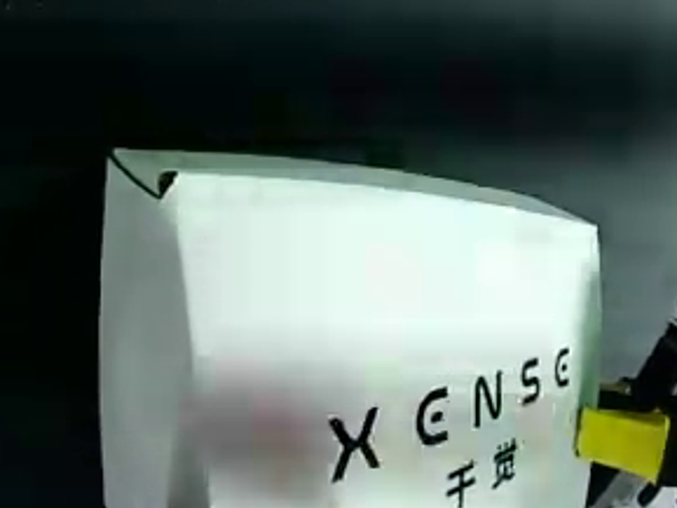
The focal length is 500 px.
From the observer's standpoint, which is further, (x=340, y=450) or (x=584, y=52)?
(x=584, y=52)

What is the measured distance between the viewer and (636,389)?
0.680 ft

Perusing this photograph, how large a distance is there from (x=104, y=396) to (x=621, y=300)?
16.16 inches

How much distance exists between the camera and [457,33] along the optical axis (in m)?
0.166

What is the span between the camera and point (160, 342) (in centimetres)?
9.3

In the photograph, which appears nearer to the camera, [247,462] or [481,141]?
[247,462]

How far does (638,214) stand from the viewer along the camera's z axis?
1.076 ft

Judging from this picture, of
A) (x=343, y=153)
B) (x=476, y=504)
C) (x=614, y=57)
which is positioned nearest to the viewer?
(x=476, y=504)

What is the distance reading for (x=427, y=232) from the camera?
0.124m

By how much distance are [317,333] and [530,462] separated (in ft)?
0.359

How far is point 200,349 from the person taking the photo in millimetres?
84

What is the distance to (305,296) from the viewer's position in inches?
3.88

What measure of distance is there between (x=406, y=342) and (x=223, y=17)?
0.316 feet

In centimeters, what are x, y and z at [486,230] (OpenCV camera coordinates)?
(4.3, -0.8, 14.0)

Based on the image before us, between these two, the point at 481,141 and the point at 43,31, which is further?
the point at 481,141

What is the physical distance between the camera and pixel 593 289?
0.610 ft

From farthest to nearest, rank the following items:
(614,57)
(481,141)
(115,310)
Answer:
(614,57)
(481,141)
(115,310)

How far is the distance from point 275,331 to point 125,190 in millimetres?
47

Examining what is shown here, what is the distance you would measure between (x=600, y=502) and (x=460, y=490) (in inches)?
56.38

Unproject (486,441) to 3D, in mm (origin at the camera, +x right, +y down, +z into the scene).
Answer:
(47, 55, 139)

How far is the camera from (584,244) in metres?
0.181

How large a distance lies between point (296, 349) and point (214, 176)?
37 millimetres

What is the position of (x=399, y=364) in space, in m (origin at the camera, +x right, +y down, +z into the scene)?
(0.015, 0.025, 0.114)
